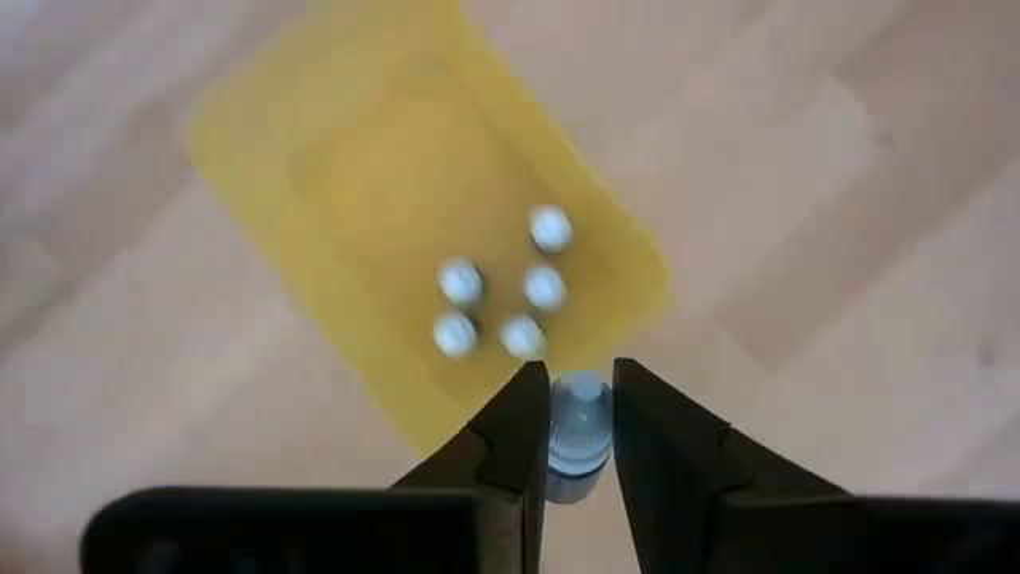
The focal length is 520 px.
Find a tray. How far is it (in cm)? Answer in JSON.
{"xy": [375, 176], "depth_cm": 27.9}
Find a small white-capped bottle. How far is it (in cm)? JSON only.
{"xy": [577, 429], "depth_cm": 9.5}
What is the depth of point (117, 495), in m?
0.282
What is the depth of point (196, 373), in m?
0.281
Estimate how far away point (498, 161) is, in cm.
27.6
